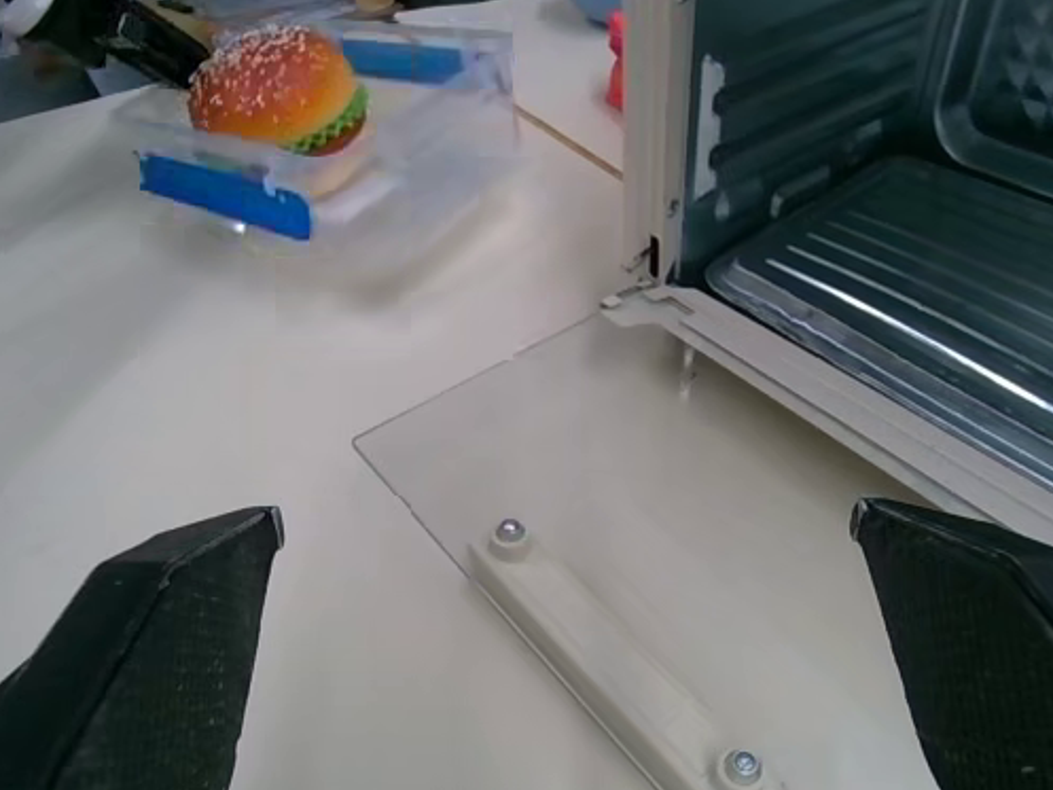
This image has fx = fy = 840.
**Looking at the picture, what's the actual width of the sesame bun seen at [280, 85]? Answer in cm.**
I'd put it at 8.5 cm.

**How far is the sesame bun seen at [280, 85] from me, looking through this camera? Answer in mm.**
426 mm.

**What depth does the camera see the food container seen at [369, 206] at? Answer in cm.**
I'd say 45.7 cm.

